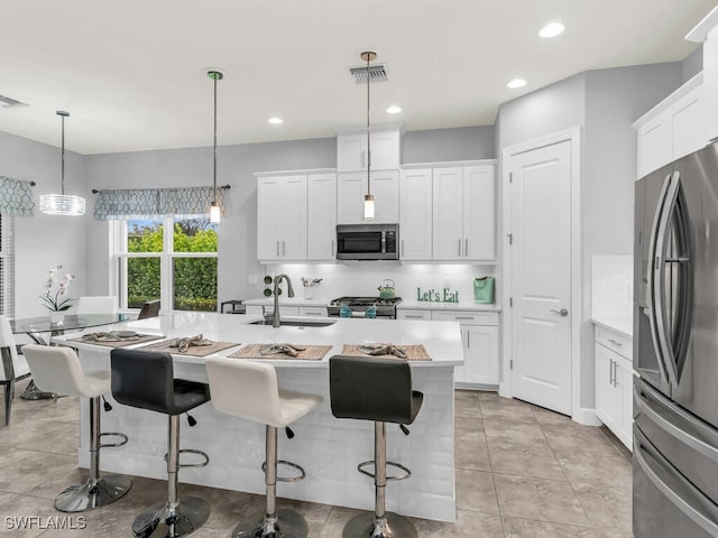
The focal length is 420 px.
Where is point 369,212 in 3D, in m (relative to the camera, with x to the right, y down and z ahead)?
(0.08, -0.43, 3.16)

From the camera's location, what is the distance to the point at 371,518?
2.17 m

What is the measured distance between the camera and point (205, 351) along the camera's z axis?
2168mm

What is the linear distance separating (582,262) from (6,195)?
6.28 metres

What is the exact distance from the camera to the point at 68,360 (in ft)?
7.00

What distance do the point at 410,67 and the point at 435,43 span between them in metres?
0.41

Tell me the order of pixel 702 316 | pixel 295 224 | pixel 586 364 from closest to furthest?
pixel 702 316
pixel 586 364
pixel 295 224

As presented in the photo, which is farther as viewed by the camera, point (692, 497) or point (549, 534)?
point (549, 534)

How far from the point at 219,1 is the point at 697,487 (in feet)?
10.8

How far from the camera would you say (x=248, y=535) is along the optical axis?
205 cm

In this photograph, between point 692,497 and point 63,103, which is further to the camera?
point 63,103

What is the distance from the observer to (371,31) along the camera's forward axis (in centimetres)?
291

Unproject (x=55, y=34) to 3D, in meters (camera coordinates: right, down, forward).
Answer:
(-2.10, -1.63, 2.92)

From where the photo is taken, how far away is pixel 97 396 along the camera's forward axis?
7.45 ft

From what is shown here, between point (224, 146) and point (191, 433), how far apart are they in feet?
13.8

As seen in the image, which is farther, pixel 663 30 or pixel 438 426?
pixel 663 30

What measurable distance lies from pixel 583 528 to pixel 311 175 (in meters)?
4.18

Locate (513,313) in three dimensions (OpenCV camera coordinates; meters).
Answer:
(1.51, 0.44, 4.14)

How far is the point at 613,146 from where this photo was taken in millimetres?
3467

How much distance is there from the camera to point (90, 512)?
2.28 metres

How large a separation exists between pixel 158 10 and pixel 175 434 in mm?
2540

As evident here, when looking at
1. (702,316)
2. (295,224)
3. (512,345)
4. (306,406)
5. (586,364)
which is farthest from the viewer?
(295,224)

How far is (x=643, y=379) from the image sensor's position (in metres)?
1.82
